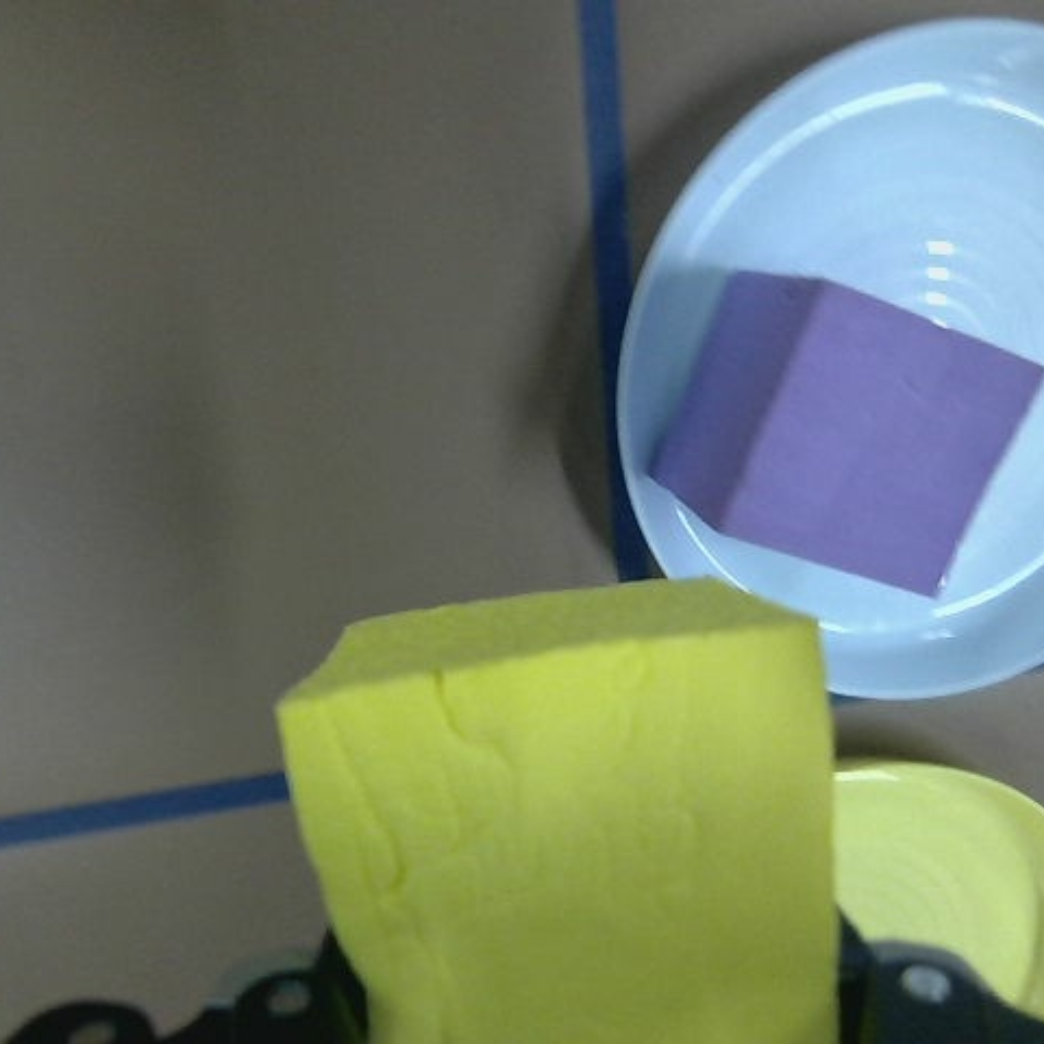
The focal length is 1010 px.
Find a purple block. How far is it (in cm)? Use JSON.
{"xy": [838, 436], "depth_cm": 23.7}
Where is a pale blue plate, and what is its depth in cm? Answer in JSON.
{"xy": [979, 172], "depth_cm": 28.7}
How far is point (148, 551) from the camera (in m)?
0.282
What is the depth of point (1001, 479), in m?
0.311
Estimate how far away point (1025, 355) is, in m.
0.305
